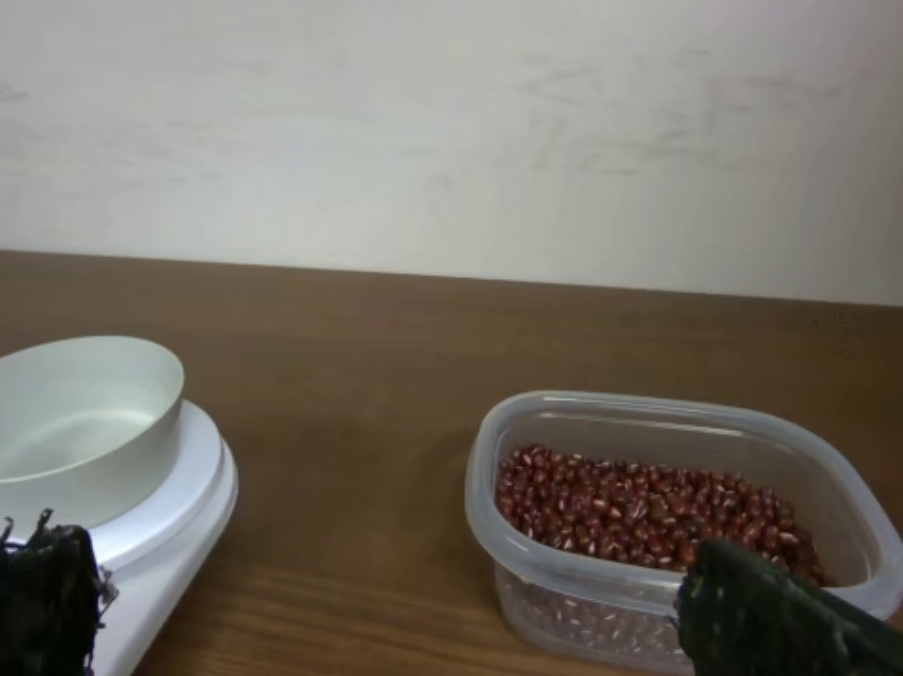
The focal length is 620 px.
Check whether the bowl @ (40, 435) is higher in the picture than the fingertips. Yes.
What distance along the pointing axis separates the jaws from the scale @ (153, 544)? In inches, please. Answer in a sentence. Along the tool axis, the scale @ (153, 544) sits beyond the tool tip by 5.6 inches.
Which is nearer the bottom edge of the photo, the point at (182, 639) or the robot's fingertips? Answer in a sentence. The point at (182, 639) is closer to the bottom edge than the robot's fingertips.
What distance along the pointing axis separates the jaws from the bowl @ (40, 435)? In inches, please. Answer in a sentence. Along the tool axis, the bowl @ (40, 435) sits beyond the tool tip by 8.2 inches.
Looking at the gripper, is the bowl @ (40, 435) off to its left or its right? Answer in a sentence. Aligning the TCP with the bowl @ (40, 435) requires a shift to the left.
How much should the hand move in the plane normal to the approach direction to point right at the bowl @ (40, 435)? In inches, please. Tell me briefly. It's 7.8 inches to the left and 4.5 inches down.
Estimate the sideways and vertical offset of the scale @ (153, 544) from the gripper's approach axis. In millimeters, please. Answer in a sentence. The gripper should go 113 millimeters to the left and 131 millimeters down.
